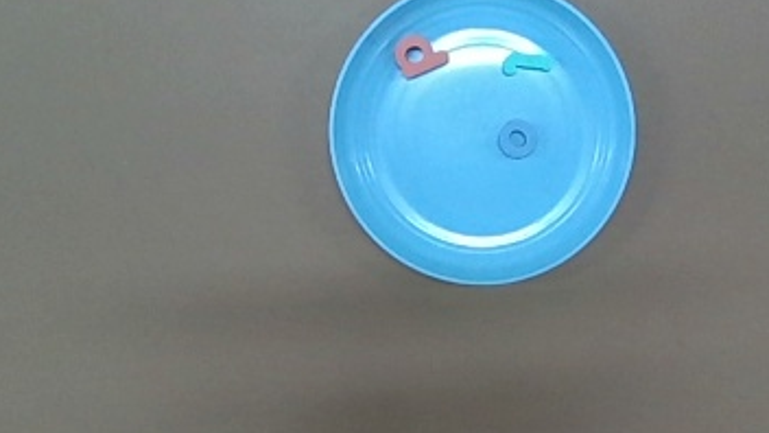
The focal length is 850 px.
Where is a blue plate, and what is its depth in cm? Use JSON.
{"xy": [483, 116], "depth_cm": 56.3}
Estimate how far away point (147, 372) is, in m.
0.595
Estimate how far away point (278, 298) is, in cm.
58.9
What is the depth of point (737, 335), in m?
0.609
